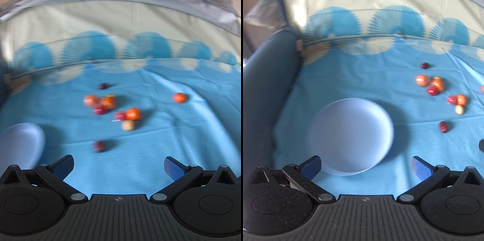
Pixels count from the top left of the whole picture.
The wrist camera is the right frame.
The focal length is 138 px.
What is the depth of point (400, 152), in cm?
30.3
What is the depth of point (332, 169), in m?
0.272
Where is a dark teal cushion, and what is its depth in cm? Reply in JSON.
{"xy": [260, 103], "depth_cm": 29.8}
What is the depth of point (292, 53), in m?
0.463
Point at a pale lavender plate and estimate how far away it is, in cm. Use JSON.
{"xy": [326, 148], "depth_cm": 31.0}
